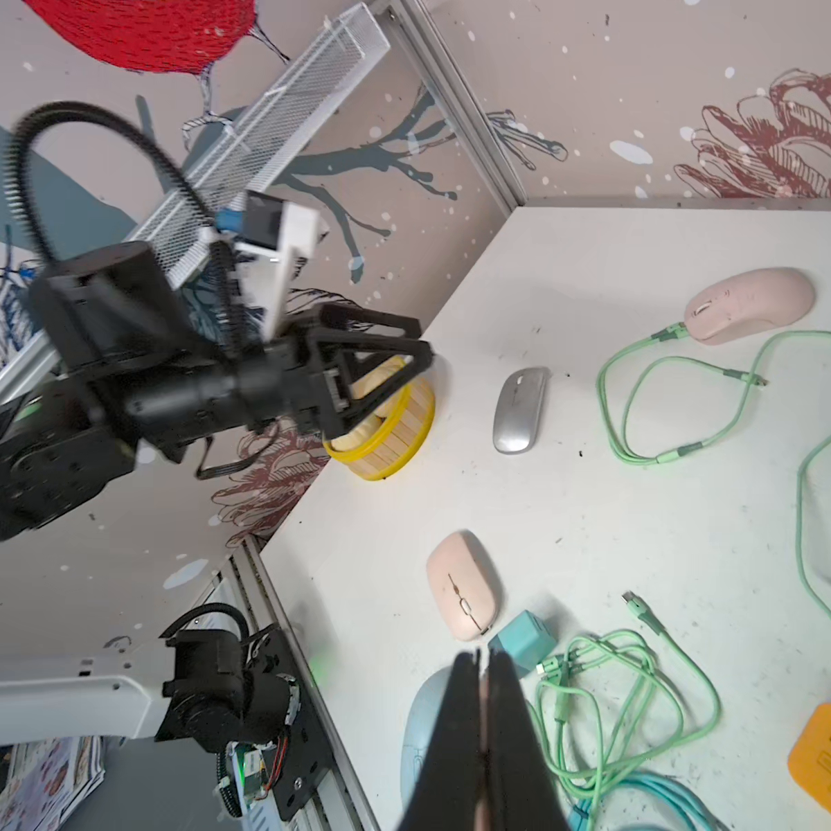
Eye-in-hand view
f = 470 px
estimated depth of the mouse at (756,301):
0.436 metres
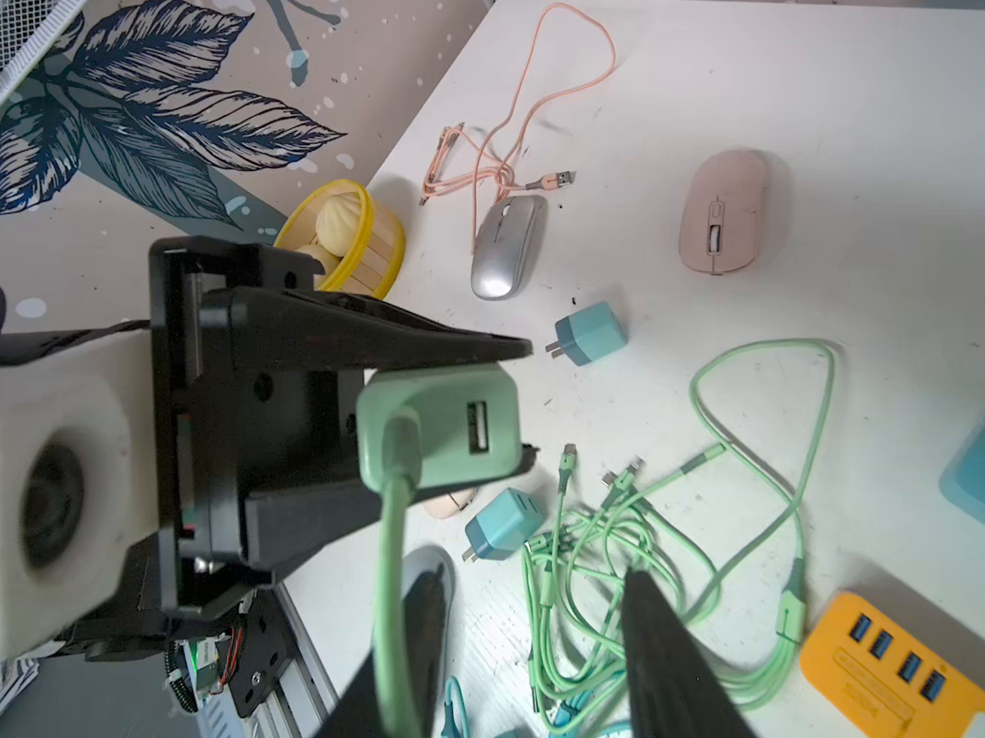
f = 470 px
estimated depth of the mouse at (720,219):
0.359 metres
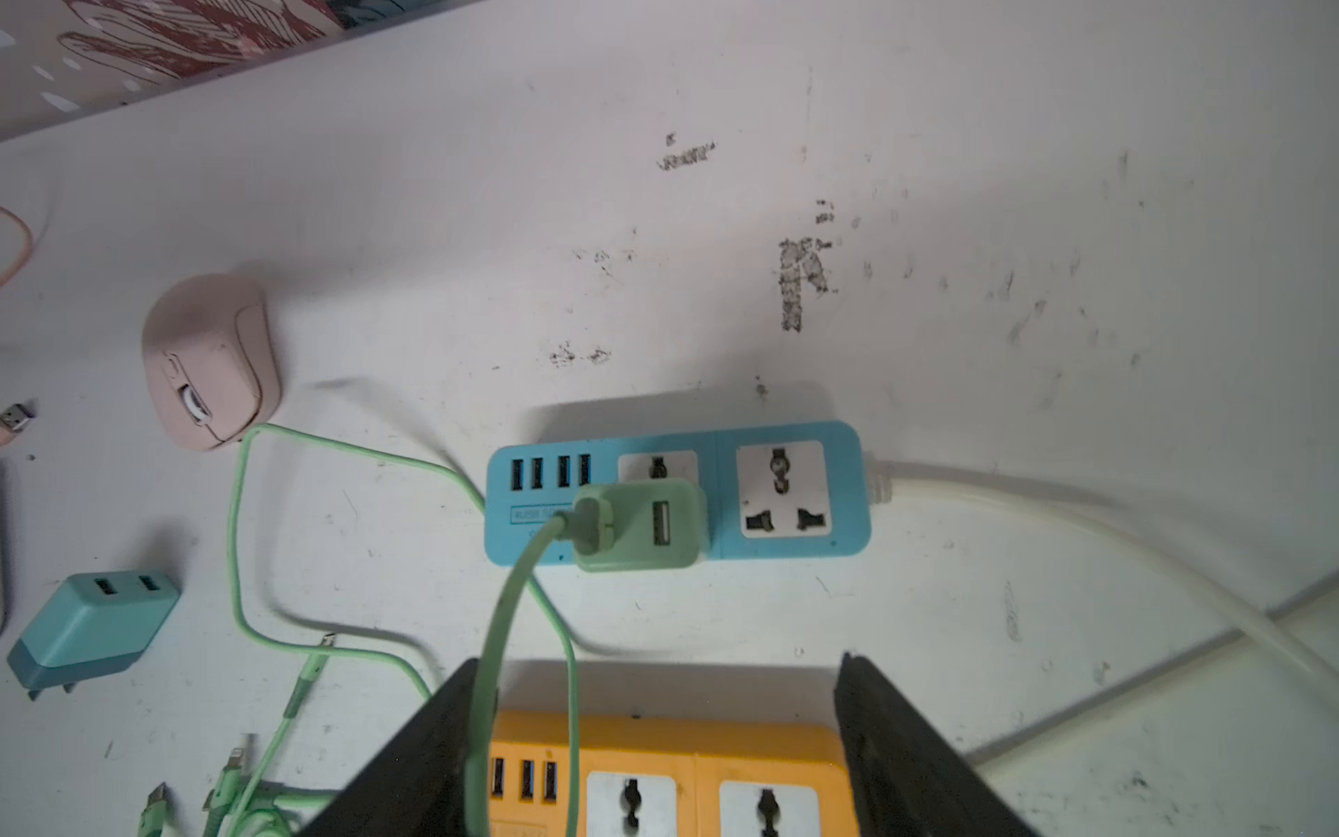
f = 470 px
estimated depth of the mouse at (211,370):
0.256 metres
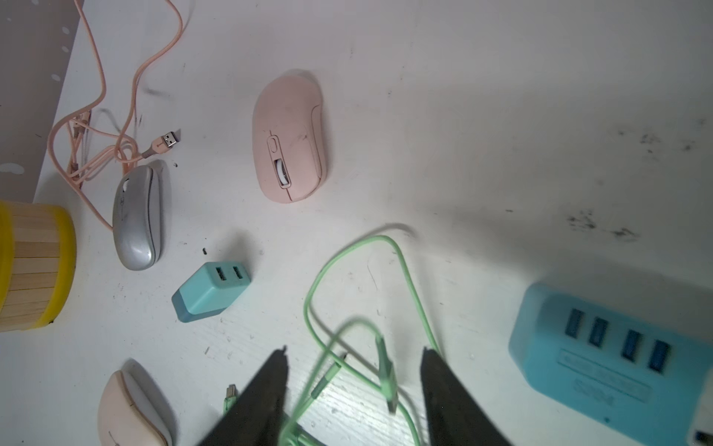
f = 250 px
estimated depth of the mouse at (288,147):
0.194 metres
